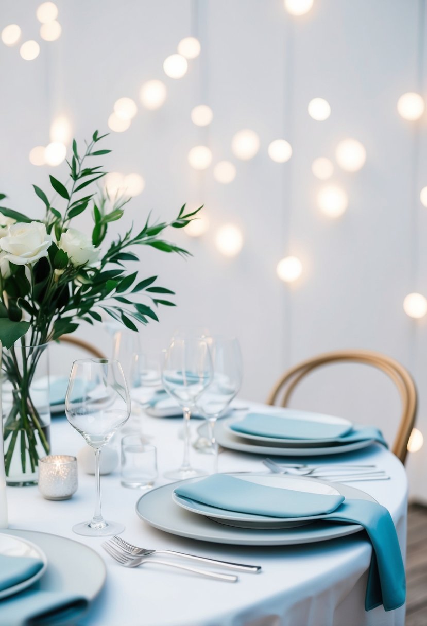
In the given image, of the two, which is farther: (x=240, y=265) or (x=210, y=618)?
(x=240, y=265)

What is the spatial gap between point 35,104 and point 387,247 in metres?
1.77

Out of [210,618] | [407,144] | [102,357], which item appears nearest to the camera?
[210,618]

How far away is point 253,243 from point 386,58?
0.98 meters

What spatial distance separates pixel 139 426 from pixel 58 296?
403 mm

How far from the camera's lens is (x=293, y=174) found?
9.77 feet

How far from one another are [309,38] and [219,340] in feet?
7.30

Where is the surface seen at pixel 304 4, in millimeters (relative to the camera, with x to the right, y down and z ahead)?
(398, -1356, 2852)

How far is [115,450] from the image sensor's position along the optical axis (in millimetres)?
1097

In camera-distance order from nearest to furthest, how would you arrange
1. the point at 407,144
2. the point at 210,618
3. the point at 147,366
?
the point at 210,618 < the point at 147,366 < the point at 407,144

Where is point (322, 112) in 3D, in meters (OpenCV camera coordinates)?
(0.48, -0.88, 2.86)

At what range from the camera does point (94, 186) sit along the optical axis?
3.15 m

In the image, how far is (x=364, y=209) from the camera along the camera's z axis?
2799 millimetres

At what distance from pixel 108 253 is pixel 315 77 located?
214 centimetres

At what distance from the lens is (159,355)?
1276mm

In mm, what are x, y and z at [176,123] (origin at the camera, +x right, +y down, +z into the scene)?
(-180, -919, 3145)

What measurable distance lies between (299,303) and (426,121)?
949 mm

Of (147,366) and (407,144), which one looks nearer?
(147,366)

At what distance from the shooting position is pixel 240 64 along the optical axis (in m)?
3.04

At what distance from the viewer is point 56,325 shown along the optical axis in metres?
1.03

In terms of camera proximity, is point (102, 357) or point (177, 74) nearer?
point (102, 357)

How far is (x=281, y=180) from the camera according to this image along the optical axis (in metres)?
2.99

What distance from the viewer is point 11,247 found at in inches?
34.7
